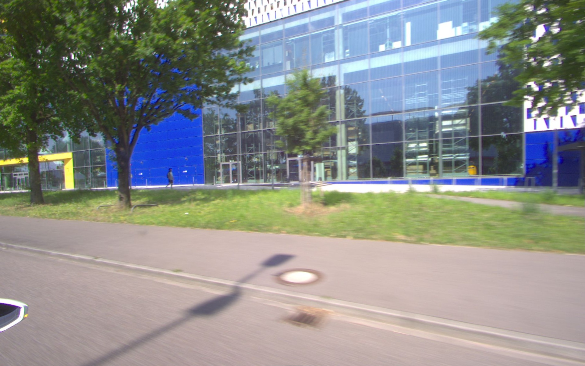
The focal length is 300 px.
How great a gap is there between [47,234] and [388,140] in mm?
22801

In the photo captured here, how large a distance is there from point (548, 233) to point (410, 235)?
249 centimetres

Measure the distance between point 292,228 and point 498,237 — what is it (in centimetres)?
470

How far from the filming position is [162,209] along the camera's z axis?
44.3ft

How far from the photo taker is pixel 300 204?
36.9 feet

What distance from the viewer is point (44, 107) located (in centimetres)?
1960

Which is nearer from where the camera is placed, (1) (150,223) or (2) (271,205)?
(1) (150,223)

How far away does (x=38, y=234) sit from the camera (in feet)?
29.3

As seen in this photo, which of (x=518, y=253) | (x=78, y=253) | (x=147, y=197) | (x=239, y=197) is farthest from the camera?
(x=147, y=197)

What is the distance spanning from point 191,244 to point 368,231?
4.21 metres

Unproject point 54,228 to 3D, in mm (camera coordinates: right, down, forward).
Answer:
(-7827, 1252, 9810)

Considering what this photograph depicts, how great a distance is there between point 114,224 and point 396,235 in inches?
358

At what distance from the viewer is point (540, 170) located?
816 inches

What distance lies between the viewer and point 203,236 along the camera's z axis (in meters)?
7.82

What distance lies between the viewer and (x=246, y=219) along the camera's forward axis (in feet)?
30.2

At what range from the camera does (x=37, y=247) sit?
721 centimetres

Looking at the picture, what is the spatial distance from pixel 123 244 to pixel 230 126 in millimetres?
43878

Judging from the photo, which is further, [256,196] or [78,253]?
[256,196]

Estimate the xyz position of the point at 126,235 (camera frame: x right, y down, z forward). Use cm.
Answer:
(-457, 124, 822)

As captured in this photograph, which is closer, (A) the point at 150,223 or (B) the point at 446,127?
(A) the point at 150,223

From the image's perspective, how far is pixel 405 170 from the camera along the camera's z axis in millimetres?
24472

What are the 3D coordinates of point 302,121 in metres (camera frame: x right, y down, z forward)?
(0.34, -2.30, 10.65)

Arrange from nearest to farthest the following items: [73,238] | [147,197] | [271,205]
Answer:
[73,238] < [271,205] < [147,197]
